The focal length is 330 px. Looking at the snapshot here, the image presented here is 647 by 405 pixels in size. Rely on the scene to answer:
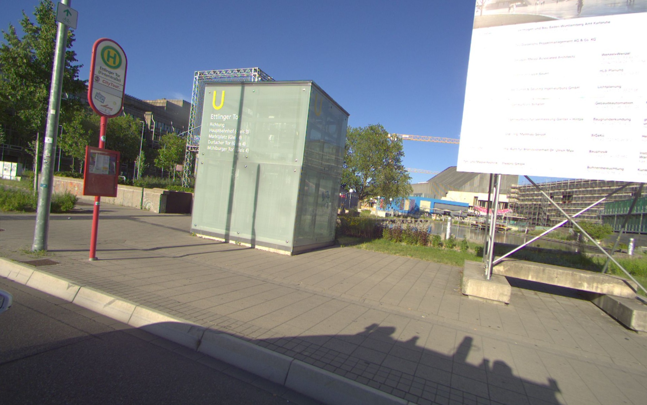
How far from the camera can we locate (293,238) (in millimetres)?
8174

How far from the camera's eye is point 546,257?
1318cm

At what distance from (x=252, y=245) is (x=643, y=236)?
206 ft

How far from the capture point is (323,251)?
30.9 ft

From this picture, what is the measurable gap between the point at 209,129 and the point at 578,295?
1004 cm

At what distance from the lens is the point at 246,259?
729 cm

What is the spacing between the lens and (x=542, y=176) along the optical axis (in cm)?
592

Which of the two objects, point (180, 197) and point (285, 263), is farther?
point (180, 197)

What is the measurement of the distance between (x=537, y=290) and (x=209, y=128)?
30.2 ft

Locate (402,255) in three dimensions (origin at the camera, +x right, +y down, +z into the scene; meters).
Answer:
(2.41, 1.31, 10.28)

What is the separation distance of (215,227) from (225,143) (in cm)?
226

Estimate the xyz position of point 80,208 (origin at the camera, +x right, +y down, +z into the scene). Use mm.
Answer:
(-9651, -138, 13112)

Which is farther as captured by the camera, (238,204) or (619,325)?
(238,204)

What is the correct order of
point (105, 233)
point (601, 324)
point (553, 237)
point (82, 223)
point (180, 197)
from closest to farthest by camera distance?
point (601, 324)
point (105, 233)
point (82, 223)
point (180, 197)
point (553, 237)

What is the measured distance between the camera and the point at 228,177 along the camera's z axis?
947cm

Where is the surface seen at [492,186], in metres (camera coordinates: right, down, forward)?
(3.80, -0.55, 7.52)

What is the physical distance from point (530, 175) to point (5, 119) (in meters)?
85.1

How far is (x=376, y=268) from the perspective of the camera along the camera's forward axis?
790 centimetres

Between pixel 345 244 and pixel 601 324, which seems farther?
pixel 345 244

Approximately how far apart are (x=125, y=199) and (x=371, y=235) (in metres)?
11.2

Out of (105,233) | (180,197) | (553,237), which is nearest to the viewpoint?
(105,233)

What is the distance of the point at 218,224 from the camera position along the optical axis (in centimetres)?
923

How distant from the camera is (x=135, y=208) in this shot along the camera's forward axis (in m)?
14.9
